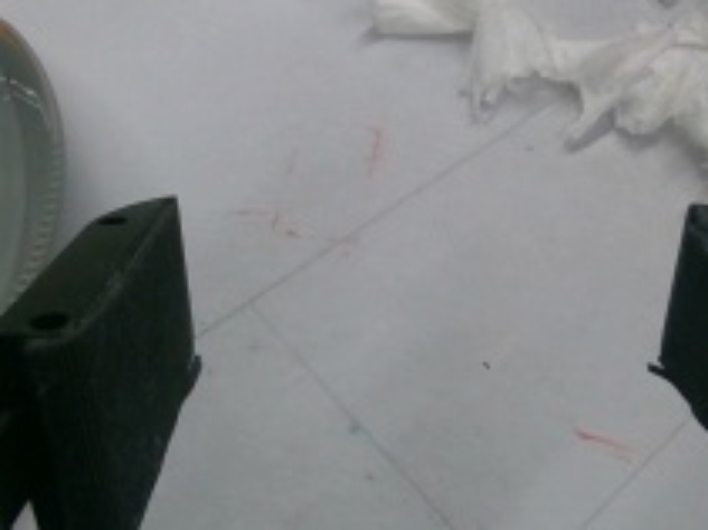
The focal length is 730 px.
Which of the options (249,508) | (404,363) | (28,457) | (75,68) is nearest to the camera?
(28,457)

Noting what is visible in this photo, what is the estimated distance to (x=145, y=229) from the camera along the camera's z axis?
0.099 metres

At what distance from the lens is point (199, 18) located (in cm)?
24.6

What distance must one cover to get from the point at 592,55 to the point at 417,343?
121mm

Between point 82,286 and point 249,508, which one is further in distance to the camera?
point 249,508

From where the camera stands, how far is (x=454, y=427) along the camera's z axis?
16.6 centimetres

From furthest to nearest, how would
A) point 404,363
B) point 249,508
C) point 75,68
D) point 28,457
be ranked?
point 75,68 → point 404,363 → point 249,508 → point 28,457

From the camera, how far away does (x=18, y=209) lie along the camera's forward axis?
0.197m

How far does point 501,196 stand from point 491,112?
33mm

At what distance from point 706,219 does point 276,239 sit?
0.389ft

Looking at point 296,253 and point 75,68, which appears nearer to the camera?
point 296,253

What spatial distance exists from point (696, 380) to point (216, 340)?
0.113 meters

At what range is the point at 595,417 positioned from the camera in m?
0.168

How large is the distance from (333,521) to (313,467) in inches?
0.51

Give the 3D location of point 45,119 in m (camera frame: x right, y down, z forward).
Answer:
(-0.084, -0.039, 0.206)

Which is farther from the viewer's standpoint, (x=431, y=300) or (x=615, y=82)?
(x=615, y=82)

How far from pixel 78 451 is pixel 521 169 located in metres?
0.162

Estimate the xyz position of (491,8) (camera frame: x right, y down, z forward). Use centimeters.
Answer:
(4.6, -8.5, 24.6)

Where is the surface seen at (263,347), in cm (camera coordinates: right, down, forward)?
(-2.2, 2.0, 17.8)

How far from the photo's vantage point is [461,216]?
0.662ft

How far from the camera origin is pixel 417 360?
0.578ft

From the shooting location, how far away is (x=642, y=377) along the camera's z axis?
17.5 cm

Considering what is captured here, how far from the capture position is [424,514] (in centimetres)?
15.5
